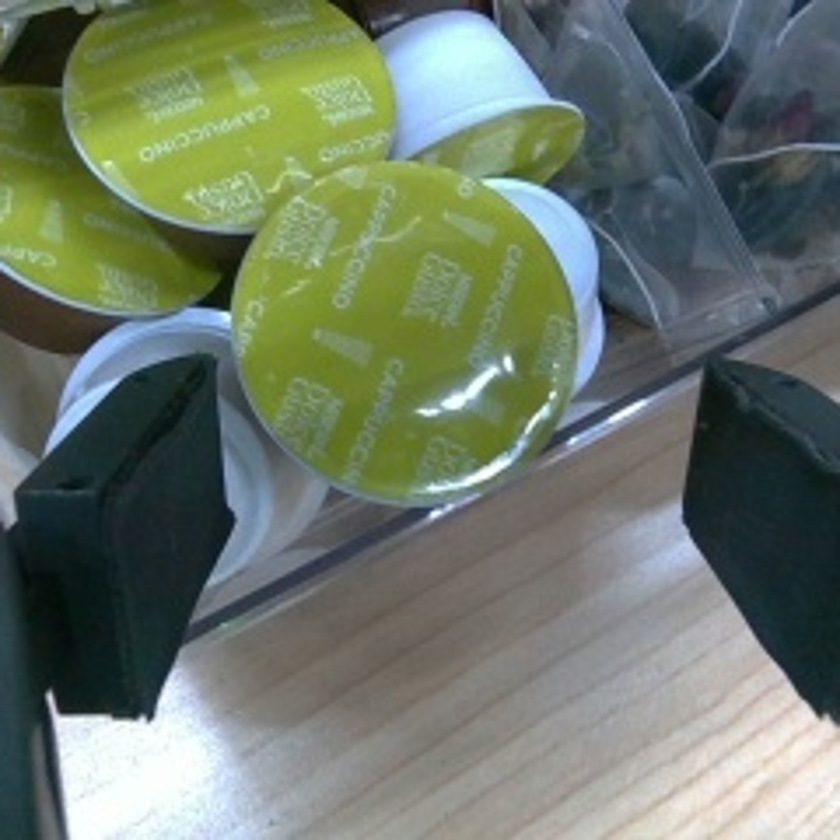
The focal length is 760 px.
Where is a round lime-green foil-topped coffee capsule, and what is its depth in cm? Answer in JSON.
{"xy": [400, 306], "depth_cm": 11.2}
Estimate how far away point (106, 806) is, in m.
0.161
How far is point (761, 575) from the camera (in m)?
0.090
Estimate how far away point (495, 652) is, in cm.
17.8
